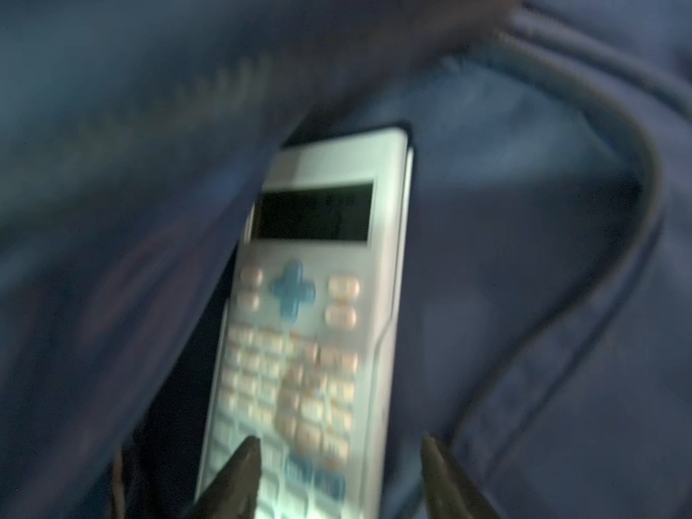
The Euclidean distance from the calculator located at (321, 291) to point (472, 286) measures 0.05 meters.
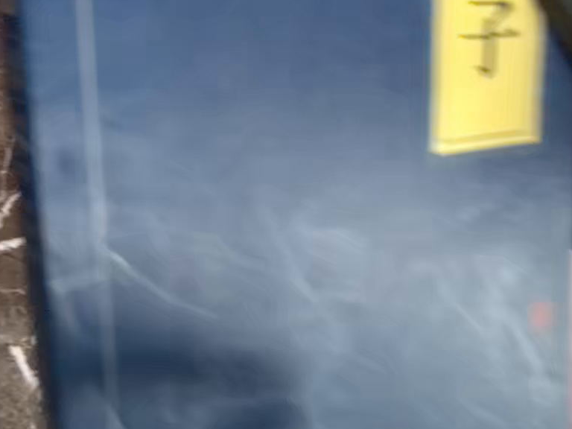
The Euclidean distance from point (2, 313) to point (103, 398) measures 0.19 meters.
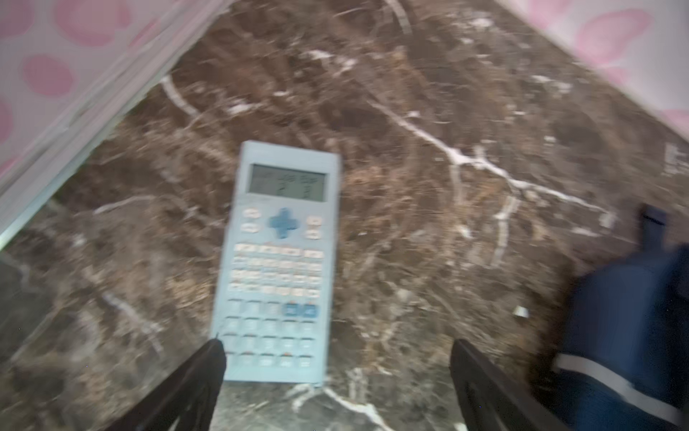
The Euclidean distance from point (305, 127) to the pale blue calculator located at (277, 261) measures 0.11 meters.
